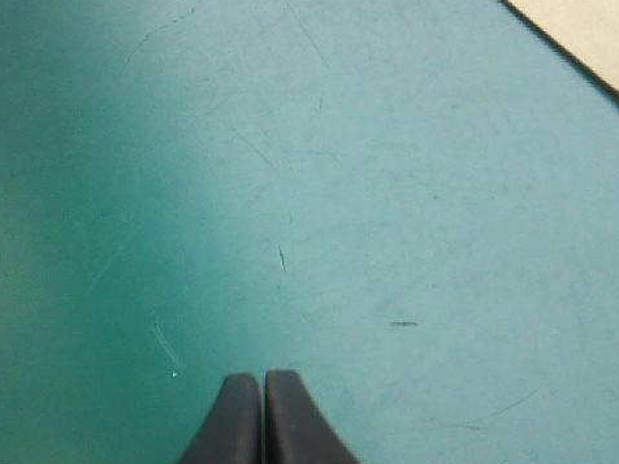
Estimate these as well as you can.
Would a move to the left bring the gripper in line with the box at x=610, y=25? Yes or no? no
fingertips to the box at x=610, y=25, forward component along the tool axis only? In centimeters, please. 17 cm
